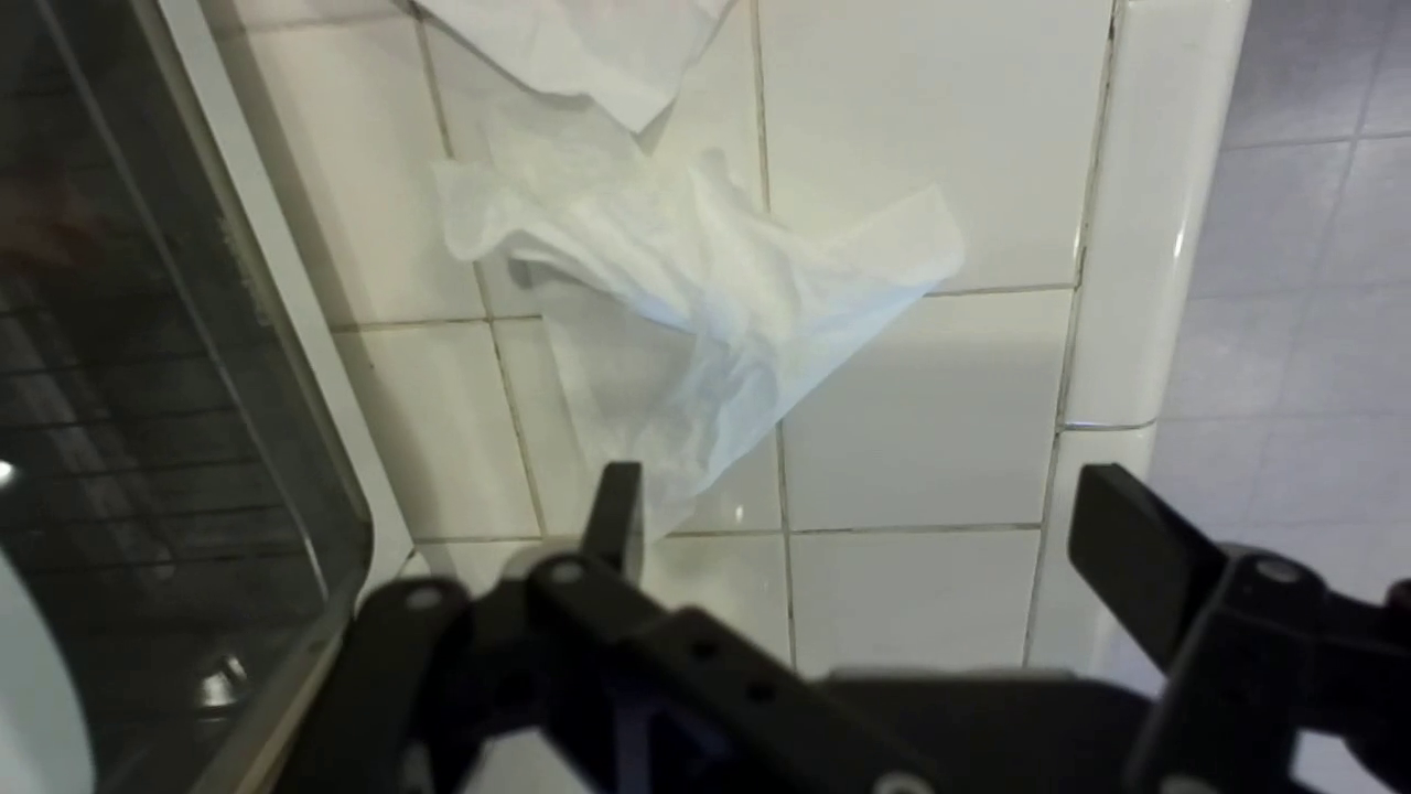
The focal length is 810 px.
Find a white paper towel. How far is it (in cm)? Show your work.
Location: (708, 310)
Edges: (562, 109), (815, 384)
Apparent size = sqrt((815 - 562)**2 + (384 - 109)**2) = 374 px
Physical size ~ 14.4 cm
Depth = focal length * physical size / apparent size = 810 * 14.4 / 374 = 31.2 cm
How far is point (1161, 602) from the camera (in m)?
0.130
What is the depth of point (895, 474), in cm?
37.2
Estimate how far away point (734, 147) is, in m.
0.300
